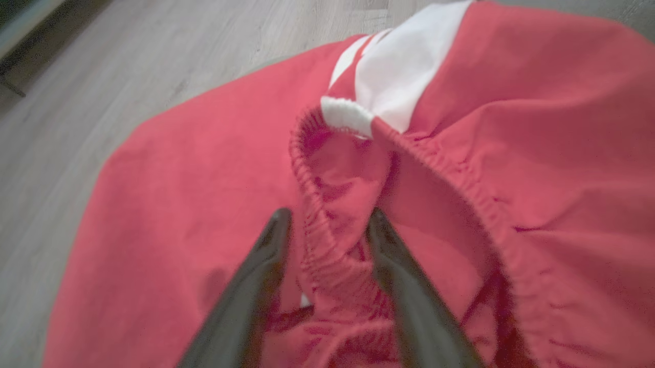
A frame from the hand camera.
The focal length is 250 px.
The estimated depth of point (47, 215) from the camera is 67 centimetres.
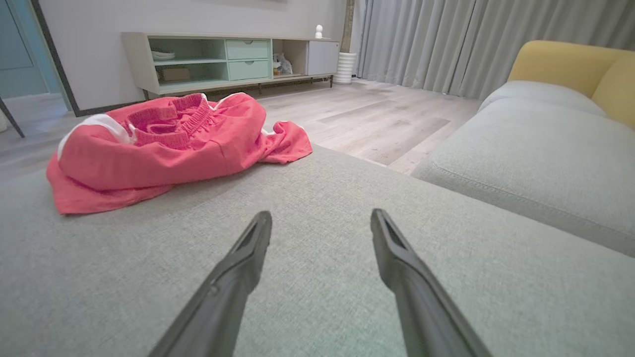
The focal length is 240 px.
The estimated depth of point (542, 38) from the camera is 238 centimetres.
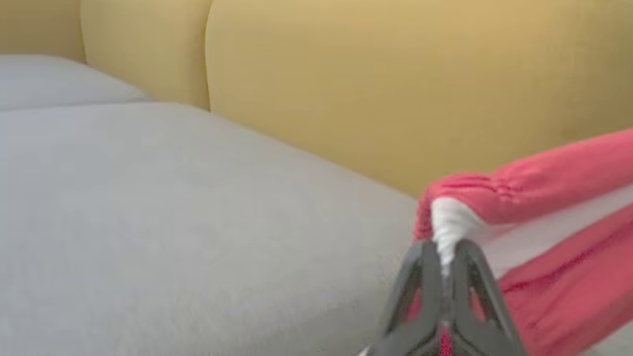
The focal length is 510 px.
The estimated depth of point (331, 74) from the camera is 101 centimetres.
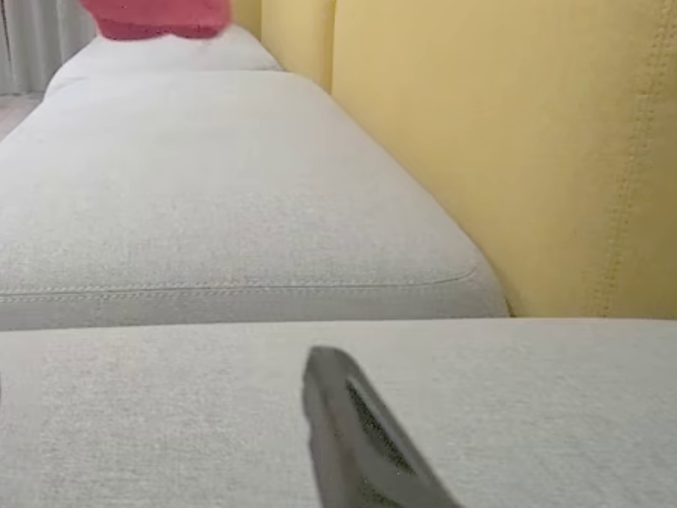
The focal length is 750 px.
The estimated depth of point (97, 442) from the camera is 30 centimetres.
